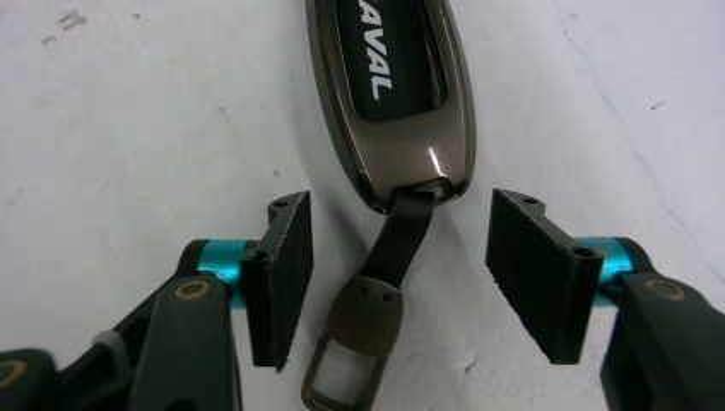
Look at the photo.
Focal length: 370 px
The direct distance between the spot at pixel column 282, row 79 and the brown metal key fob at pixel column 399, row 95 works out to 0.040 metres.
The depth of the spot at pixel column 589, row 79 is 0.115 metres.
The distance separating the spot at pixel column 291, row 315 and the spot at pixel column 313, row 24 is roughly 0.076 metres.
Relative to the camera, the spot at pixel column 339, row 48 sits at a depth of 0.099 metres.
